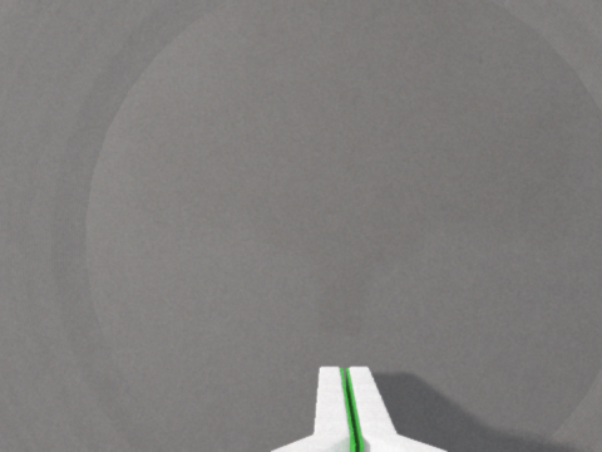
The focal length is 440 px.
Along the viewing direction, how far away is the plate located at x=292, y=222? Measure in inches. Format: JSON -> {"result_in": 4.9}
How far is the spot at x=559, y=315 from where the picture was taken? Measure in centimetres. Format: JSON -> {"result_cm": 12.2}
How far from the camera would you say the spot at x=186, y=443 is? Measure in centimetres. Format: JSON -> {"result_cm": 12.4}
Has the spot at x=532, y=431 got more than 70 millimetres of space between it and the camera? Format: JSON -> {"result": true}
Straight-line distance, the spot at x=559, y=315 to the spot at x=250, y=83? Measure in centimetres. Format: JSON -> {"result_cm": 10.7}
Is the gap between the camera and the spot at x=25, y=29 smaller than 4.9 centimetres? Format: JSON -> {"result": false}
